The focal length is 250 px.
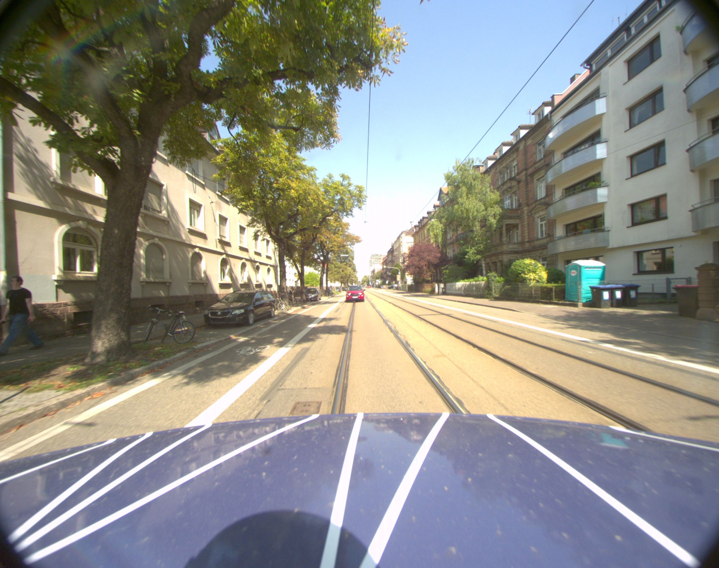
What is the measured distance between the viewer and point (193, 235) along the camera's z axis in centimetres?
1449

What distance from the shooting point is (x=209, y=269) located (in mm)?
15902

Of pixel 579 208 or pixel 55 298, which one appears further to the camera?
pixel 579 208

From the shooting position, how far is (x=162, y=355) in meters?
6.26

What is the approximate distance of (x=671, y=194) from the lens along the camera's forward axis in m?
13.1

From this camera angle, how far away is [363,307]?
18.1 meters

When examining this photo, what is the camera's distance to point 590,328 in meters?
8.39

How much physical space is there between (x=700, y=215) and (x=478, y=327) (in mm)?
12189

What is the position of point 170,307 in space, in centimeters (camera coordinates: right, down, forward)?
(-941, 104, 1247)

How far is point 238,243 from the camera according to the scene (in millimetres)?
20019

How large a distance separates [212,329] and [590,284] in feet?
59.2

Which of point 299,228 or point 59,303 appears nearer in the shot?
point 59,303

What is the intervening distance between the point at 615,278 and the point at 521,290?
550 centimetres

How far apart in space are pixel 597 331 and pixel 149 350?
44.3ft

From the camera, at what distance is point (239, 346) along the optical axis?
7.63 m

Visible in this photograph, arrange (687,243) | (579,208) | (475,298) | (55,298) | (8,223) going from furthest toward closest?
(475,298), (579,208), (687,243), (55,298), (8,223)

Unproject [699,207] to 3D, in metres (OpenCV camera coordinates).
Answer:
(16.08, -3.74, 11.98)

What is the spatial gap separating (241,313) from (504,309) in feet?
44.0

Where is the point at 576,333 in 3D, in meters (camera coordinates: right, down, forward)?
(6.54, 1.42, 7.68)

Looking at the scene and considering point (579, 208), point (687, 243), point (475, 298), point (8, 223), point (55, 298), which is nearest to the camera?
point (8, 223)

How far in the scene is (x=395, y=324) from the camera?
10368 millimetres

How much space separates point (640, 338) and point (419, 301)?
52.1ft

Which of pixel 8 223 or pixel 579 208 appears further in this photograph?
pixel 579 208
